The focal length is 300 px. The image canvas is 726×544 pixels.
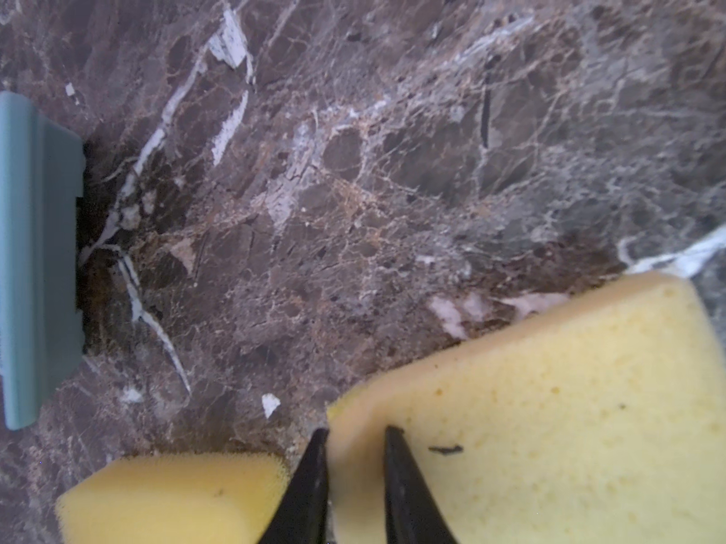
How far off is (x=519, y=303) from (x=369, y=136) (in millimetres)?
75

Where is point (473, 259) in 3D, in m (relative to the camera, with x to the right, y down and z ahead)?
(0.038, -0.004, 0.105)

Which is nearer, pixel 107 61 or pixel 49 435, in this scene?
pixel 107 61

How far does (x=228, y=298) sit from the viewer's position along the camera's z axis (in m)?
0.134

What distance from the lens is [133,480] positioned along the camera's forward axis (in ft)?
0.436

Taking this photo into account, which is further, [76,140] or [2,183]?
[76,140]

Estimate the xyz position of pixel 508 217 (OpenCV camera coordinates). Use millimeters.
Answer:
(48, -17, 101)

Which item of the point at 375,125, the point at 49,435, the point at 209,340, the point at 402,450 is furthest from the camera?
the point at 49,435

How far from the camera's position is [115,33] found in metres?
0.137

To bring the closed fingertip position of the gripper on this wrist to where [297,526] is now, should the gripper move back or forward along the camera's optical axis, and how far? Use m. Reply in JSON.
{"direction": "back", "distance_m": 0.036}

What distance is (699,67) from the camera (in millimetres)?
85

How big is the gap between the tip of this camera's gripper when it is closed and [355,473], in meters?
0.008

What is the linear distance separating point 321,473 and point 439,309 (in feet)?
0.202

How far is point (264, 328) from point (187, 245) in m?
0.051

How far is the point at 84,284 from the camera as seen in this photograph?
15.8 centimetres

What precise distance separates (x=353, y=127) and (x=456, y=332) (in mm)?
79

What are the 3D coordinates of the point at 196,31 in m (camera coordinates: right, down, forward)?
(-0.069, -0.094, 0.126)

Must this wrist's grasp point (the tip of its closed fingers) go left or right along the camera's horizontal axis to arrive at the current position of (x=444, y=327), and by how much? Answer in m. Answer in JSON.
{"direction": "right", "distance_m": 0.031}

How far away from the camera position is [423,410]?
0.305 feet

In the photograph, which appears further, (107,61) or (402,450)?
(107,61)

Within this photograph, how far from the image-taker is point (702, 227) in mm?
88

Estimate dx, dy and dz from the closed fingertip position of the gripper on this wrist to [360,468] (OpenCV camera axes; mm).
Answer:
(1, 6, -2)

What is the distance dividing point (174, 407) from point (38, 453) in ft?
0.394

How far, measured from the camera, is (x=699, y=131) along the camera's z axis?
3.41 inches

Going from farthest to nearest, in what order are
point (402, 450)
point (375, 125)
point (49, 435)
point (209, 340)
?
point (49, 435) > point (209, 340) > point (375, 125) > point (402, 450)

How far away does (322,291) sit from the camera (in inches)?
4.79

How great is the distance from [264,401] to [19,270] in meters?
0.101
